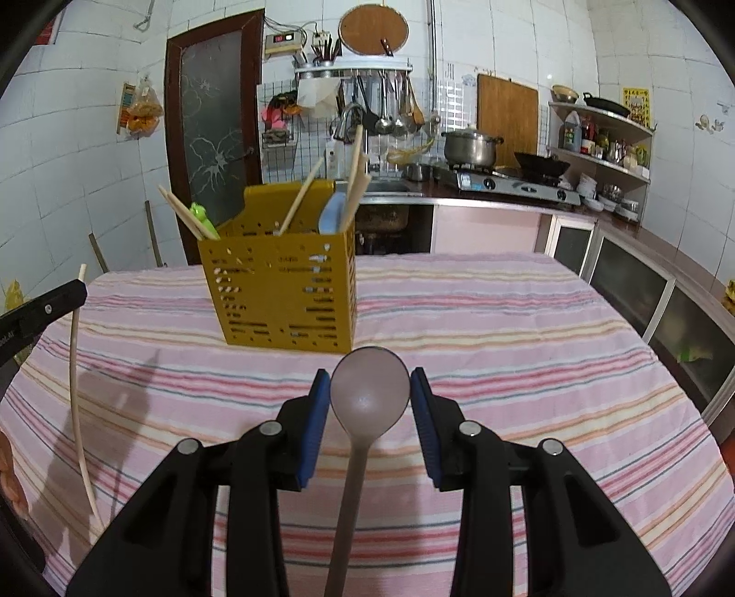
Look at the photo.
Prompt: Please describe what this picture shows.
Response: The picture shows a white-tiled kitchen seen over a table with a striped cloth, on which a yellow perforated basket of utensils stands, with black gripper jaws in the foreground.

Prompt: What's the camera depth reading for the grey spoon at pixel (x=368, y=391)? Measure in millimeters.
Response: ~116 mm

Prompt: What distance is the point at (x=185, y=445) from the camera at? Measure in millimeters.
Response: ~63 mm

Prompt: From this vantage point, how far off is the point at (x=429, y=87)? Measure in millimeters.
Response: ~1172 mm

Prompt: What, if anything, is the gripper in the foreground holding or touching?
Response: A greyish spoon-shaped utensil with a long handle is positioned between its two jaws.

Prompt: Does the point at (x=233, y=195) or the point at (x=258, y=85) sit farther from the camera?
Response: the point at (x=233, y=195)

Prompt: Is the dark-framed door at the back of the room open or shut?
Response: It appears shut.

